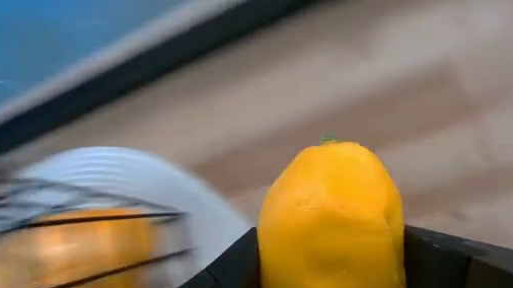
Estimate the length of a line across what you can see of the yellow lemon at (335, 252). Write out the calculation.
Real size ~ 3.8 cm
Edge pixels: (259, 255), (403, 250)
Size in pixels = sqrt((403 - 259)**2 + (255 - 250)**2) = 144 px
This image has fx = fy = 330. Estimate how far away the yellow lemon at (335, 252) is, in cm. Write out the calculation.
Depth = focal length * real size / size in pixels = 330 * 3.8 / 144 = 8.7 cm
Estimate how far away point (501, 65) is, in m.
0.177
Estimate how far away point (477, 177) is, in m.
0.180
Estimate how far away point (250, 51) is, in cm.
21.9
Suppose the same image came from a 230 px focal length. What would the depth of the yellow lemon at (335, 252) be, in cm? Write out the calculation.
Depth = focal length * real size / size in pixels = 230 * 3.8 / 144 = 6.1 cm
